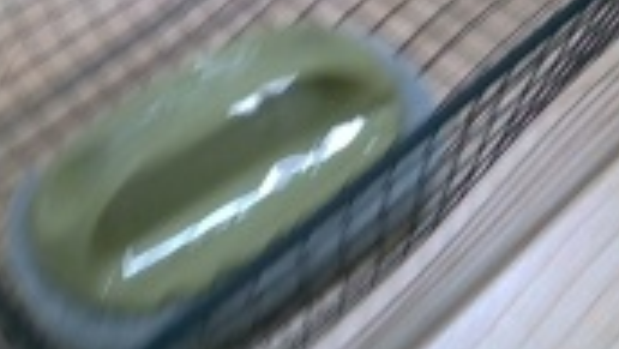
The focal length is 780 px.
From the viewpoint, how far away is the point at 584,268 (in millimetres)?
242

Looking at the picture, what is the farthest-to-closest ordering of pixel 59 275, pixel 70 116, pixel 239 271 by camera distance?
1. pixel 70 116
2. pixel 59 275
3. pixel 239 271

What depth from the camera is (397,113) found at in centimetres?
23.5

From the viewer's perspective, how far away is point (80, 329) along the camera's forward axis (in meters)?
0.201

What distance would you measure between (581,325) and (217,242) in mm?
107

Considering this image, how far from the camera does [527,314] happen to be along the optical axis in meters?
0.234

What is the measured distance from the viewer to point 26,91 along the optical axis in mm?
278

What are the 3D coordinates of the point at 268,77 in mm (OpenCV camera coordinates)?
(-12, -28, 222)

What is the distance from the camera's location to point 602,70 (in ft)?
0.913

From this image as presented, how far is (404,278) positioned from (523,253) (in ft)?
0.120

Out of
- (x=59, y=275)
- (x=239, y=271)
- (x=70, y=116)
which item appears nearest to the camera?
(x=239, y=271)

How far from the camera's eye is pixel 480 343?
231mm

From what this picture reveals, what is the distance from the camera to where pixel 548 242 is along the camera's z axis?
246 millimetres

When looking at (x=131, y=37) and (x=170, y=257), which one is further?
(x=131, y=37)

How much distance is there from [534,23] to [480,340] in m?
0.121

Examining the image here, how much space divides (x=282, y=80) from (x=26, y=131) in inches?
4.08

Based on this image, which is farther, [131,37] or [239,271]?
[131,37]

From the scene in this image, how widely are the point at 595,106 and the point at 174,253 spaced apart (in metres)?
0.153

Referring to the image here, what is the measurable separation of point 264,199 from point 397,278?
0.180ft

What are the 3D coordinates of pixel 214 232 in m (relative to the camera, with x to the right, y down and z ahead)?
(-0.026, 0.015, 0.206)

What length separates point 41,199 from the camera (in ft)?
0.682

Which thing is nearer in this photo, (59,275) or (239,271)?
(239,271)

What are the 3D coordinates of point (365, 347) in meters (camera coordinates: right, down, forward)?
(0.015, 0.049, 0.230)
